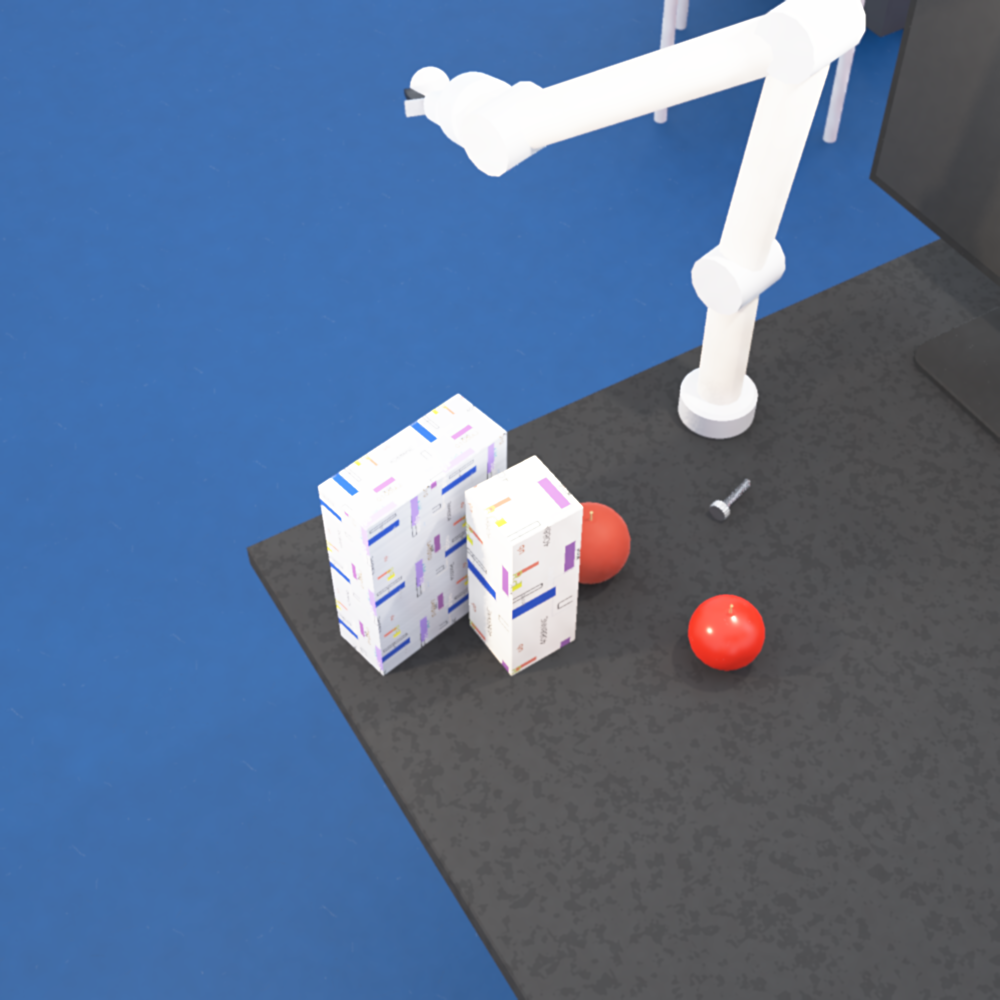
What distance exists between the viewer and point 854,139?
3.293 m

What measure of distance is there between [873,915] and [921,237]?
2166 millimetres

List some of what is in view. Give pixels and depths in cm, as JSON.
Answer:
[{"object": "bolt", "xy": [722, 507], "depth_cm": 143.7}]

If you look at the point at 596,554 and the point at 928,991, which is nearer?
the point at 928,991

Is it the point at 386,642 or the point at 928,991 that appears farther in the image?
the point at 386,642

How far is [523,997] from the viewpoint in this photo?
1152 millimetres

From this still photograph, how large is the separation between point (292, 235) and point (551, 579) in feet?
6.537

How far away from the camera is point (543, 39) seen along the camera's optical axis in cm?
354.8

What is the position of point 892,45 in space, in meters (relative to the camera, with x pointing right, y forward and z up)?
(0.937, 3.526, 1.085)

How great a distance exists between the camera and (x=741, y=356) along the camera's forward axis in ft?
4.764

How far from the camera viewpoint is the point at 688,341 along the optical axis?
288.5cm

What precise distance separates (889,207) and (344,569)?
87.41 inches

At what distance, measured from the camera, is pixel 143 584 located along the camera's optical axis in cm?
251.4

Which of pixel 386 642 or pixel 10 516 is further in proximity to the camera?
pixel 10 516

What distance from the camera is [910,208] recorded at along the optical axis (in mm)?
1610

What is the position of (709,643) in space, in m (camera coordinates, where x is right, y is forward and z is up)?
(0.185, 1.301, -0.126)

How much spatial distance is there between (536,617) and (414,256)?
187.2cm

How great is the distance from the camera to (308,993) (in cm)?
206.0
